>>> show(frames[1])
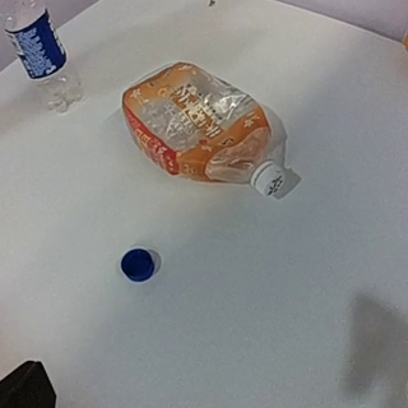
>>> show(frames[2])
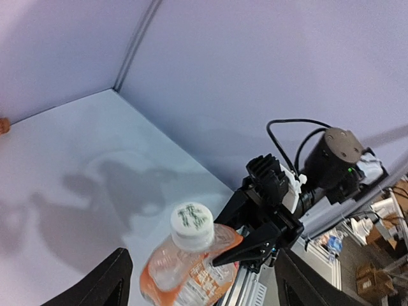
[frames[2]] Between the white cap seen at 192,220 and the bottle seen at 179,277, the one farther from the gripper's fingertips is the bottle.
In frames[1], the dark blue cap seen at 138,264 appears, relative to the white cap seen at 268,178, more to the left.
